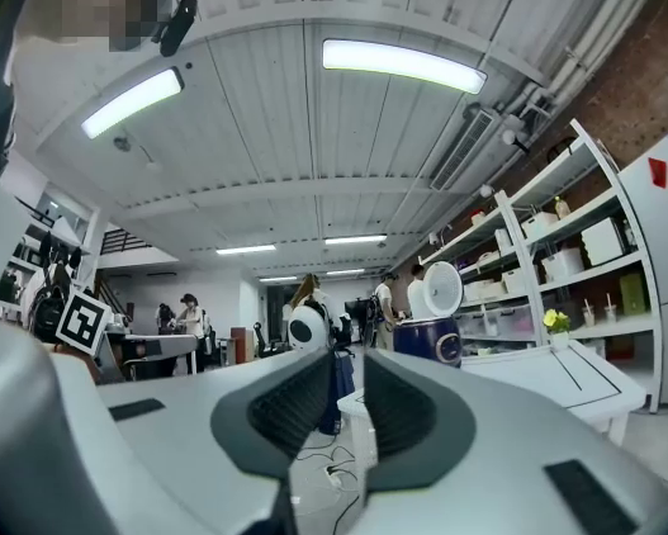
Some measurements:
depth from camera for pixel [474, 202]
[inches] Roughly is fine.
95 inches.
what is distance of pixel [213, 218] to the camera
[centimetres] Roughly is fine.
Close to 307 centimetres.
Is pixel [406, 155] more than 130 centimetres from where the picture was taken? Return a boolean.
true
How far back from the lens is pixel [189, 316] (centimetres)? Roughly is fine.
Estimated at 320 centimetres.
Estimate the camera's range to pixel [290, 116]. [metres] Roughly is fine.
The depth is 1.52 metres.
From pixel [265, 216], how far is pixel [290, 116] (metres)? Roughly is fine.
It's about 1.94 metres.
